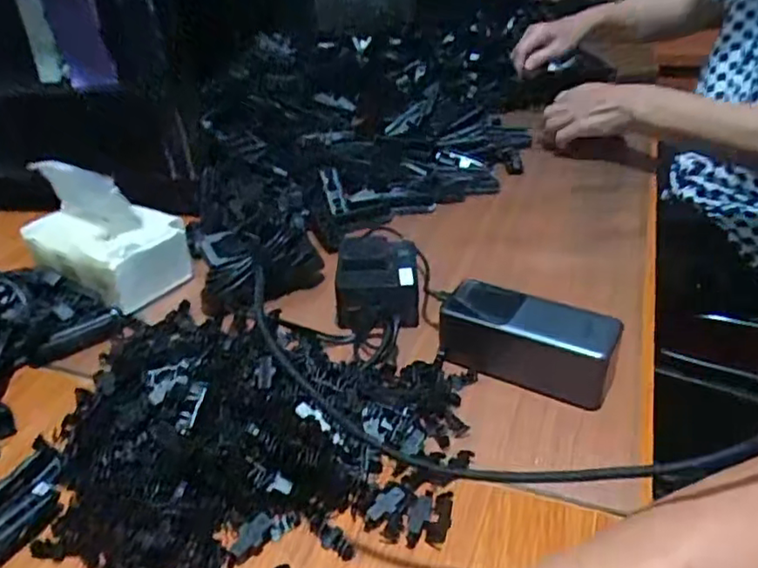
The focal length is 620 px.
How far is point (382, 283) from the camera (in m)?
0.52
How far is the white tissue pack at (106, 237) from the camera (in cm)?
58.7
